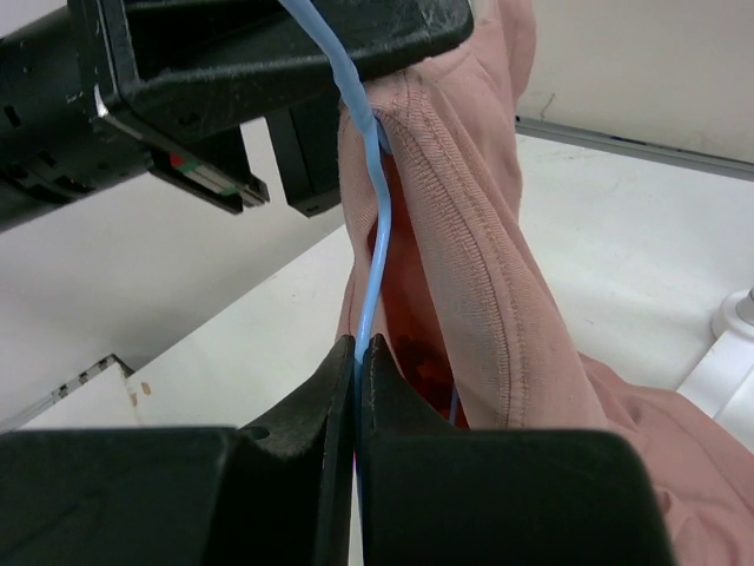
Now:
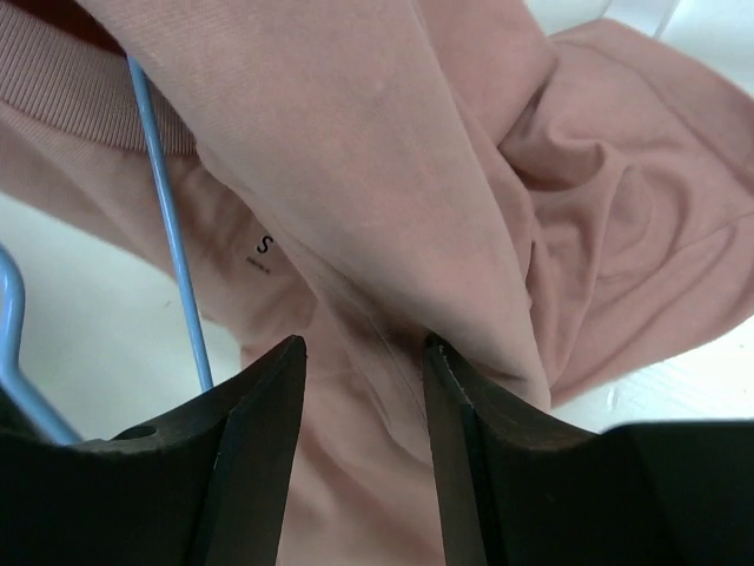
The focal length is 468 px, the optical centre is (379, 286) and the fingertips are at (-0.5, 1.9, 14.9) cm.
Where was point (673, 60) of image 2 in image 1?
[726, 441]
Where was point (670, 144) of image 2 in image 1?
[725, 505]
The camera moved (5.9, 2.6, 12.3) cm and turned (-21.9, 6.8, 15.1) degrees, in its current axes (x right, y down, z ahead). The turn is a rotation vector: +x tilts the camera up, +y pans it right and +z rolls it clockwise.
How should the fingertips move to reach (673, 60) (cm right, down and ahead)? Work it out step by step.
Match in image 1: (726, 441)
Lens distortion: small
Corrected for the turn = (726, 441) rotated by (21.9, -6.8, -15.1) degrees = (645, 175)
Disparity in y = 175 - 60 = 115 px
Pixels from centre = 175 - 286 = -111 px
Depth = (focal length * move down - pixels from centre * move ahead) / disparity = (468 * 2.6 - (-111) * 12.3) / 115 = (1216.8 - (-1365.3)) / 115 = 2582.1 / 115 = 22.5 cm
Right of the camera ≈ 14.4 cm
Down from the camera ≈ -11.0 cm
Offset = (right, down, depth) - fingertips = (14.4, -11.0, 22.5) - (-0.5, 1.9, 14.9) = (14.9, -12.9, 7.6) cm
Between the fingers? no
